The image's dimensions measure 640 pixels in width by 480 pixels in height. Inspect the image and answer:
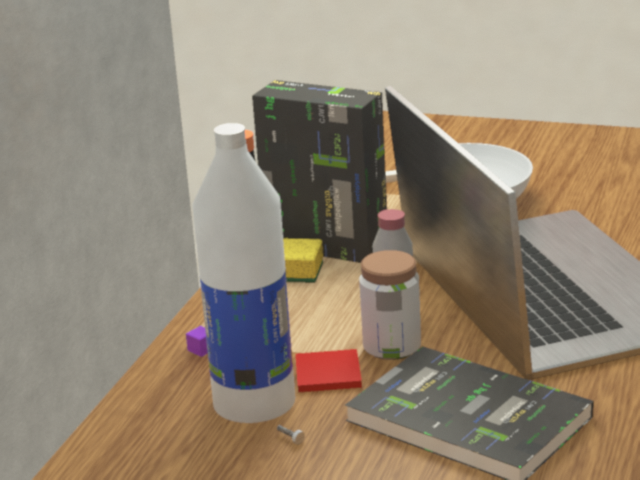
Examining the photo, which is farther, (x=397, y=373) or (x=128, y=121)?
(x=128, y=121)

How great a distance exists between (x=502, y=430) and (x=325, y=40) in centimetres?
413.4

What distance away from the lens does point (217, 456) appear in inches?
58.47

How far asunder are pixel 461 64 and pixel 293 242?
11.168 ft

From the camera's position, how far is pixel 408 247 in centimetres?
168.4

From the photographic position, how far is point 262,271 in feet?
4.820

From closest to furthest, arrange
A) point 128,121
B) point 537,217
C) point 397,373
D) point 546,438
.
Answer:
point 546,438
point 397,373
point 537,217
point 128,121

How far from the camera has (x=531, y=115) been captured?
4.671 meters

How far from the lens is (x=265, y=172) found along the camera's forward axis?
186.5cm

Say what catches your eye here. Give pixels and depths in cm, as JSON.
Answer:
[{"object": "bolt", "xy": [295, 435], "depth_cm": 148.9}, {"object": "box", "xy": [324, 162], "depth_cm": 181.8}]

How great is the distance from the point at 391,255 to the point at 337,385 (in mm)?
157

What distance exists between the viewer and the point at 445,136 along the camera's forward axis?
63.91 inches

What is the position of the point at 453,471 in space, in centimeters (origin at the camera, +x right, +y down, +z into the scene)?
(13.0, 22.5, 143.7)

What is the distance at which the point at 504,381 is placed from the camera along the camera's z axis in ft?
5.066

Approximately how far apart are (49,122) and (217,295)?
686 millimetres

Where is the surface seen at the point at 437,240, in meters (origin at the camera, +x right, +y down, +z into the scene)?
(0.139, 0.001, 1.744)

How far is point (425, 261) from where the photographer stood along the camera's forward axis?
5.955ft

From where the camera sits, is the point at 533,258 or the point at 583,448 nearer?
the point at 583,448
